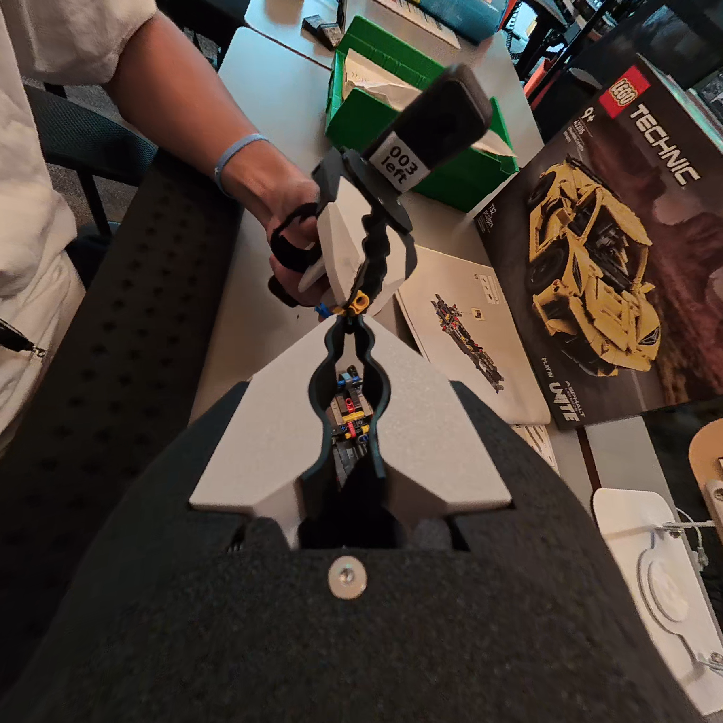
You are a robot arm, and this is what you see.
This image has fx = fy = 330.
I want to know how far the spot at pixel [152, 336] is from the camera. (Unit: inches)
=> 10.5 in or so.
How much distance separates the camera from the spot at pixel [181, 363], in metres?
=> Somewhere near 0.269 m.
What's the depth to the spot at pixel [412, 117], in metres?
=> 0.214 m or so.
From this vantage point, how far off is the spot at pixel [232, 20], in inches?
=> Roughly 34.5 in from the viewpoint.
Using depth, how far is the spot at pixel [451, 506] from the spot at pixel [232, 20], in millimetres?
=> Somewhere around 1331 mm.
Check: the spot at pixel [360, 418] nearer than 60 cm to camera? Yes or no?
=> Yes
